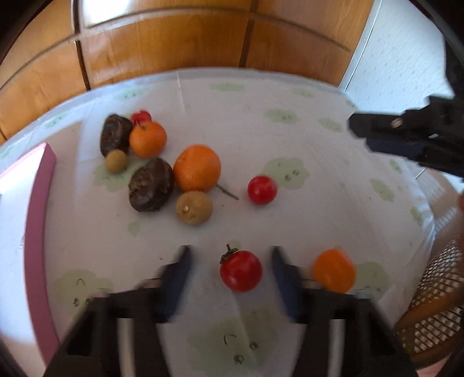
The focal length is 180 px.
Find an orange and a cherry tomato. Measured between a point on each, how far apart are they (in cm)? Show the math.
Orange: at (197, 168), depth ≈ 13.8 cm
Cherry tomato: at (261, 187), depth ≈ 14.7 cm
Gap in the image plane ≈ 5.4 cm
Depth gap = 14.7 - 13.8 = 0.9 cm
Distance = √(gap in the image plane² + depth gap²) = √(5.4² + 0.9²) = 5.5 cm
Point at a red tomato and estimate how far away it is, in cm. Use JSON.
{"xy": [240, 270], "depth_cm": 10.8}
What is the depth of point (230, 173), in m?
0.18
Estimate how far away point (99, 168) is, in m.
0.16
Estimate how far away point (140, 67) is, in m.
0.28
